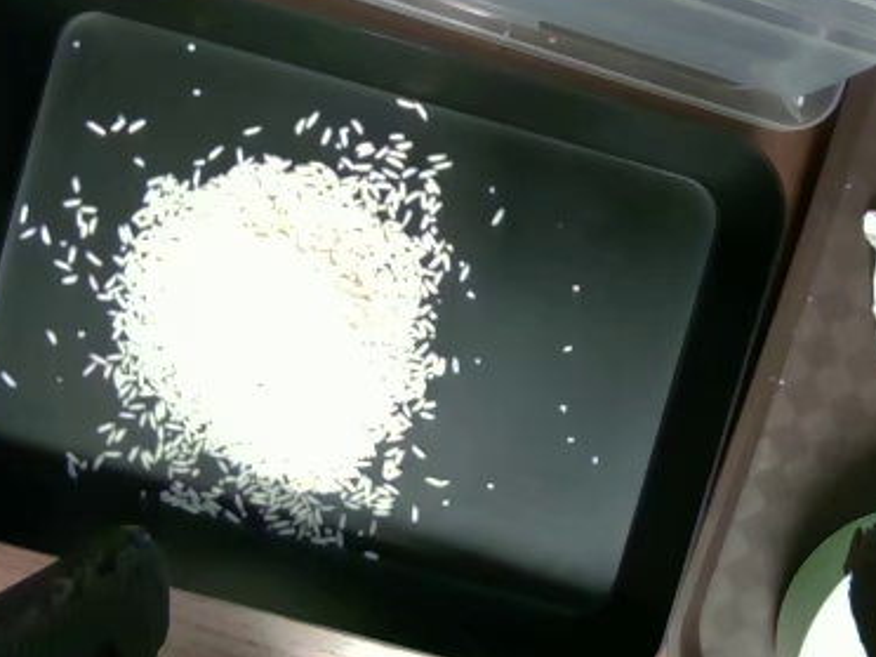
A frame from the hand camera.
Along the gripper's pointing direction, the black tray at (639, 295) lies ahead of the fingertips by 18 centimetres.
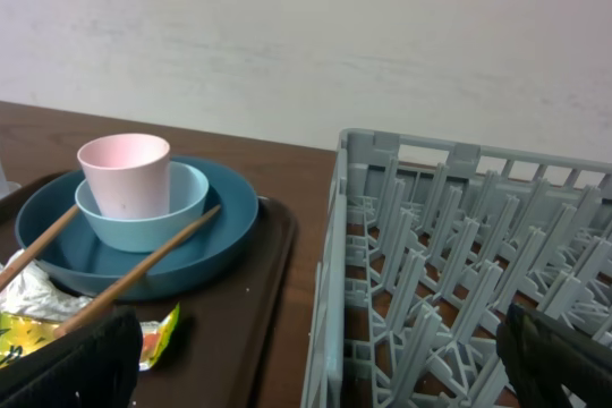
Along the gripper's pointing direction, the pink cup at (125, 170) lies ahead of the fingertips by 21 centimetres.
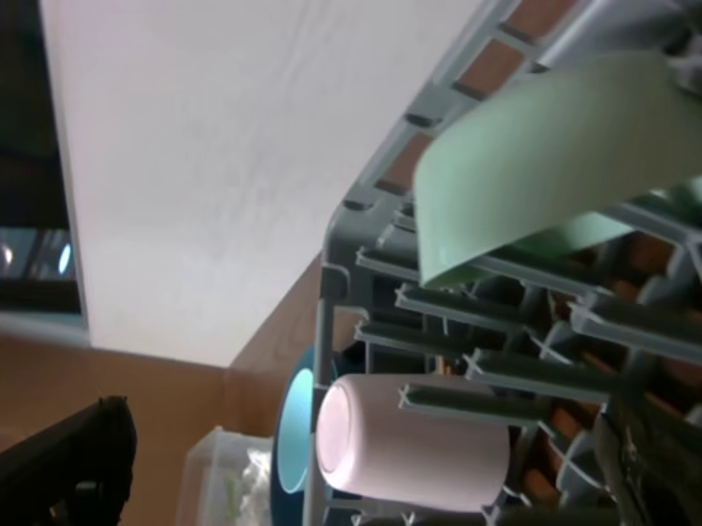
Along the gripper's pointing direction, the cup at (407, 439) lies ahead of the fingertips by 10 centimetres.
